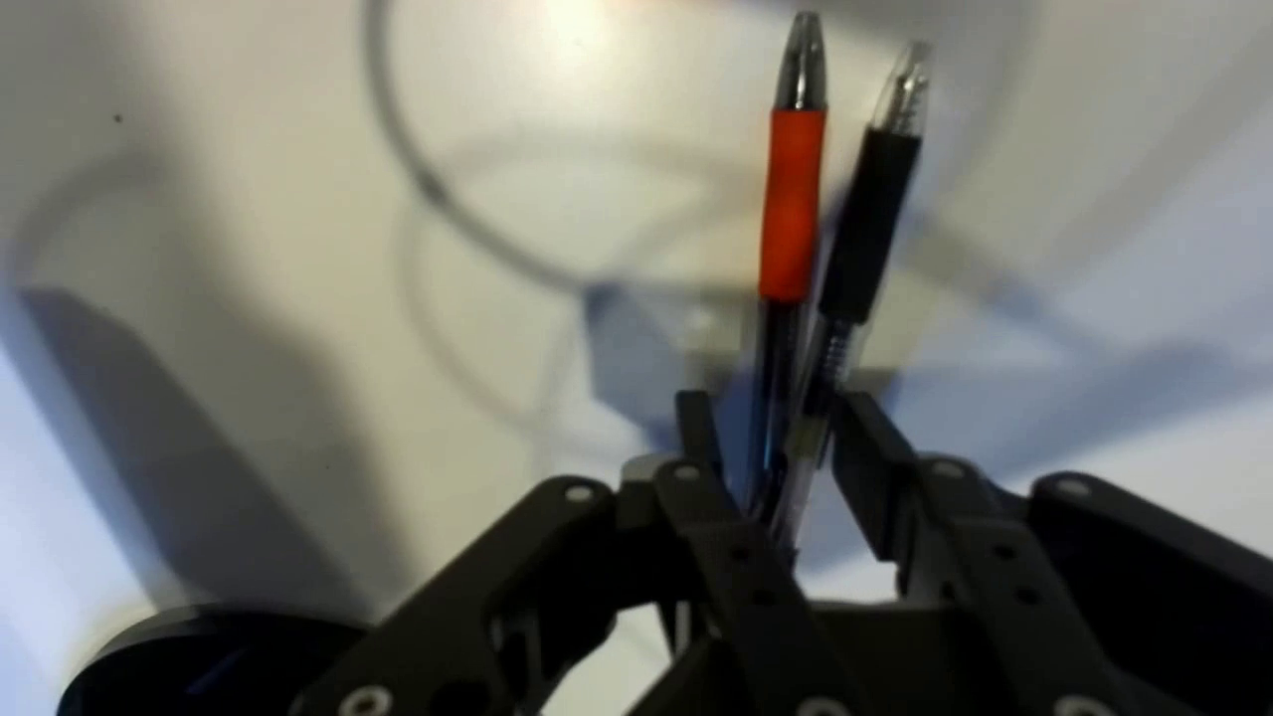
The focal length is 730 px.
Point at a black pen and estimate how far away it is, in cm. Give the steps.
Position in the image: (895, 132)
Edges: (821, 289), (872, 304)
Size in pixels = √((872 - 821)² + (304 - 289)²) = 53 px
Actual size ≈ 1.1 cm
Distance = focal length × actual size / size in pixels = 730 × 1.1 / 53 = 15.2 cm
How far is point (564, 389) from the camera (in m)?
0.18
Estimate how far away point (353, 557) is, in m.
0.22
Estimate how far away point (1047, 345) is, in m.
0.17
